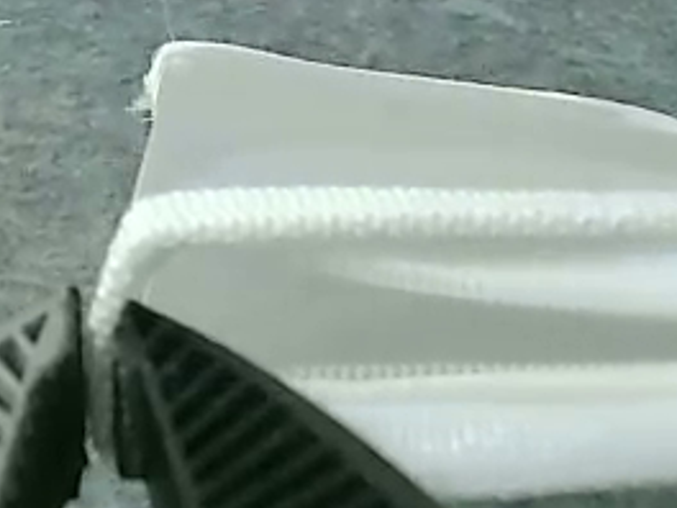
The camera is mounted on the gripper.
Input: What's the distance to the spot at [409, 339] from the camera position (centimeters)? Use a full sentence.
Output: The distance from the camera to the spot at [409, 339] is 17.0 cm.
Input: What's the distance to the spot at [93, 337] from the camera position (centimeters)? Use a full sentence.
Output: The distance from the camera to the spot at [93, 337] is 13.2 cm.
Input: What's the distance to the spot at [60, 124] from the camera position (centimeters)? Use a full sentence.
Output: The distance from the camera to the spot at [60, 124] is 36.3 cm.
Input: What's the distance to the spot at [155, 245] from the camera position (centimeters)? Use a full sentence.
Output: The distance from the camera to the spot at [155, 245] is 13.9 cm.
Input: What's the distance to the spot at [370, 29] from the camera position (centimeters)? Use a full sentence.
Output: The distance from the camera to the spot at [370, 29] is 40.8 cm.
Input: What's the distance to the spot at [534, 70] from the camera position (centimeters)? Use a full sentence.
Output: The distance from the camera to the spot at [534, 70] is 40.4 cm.
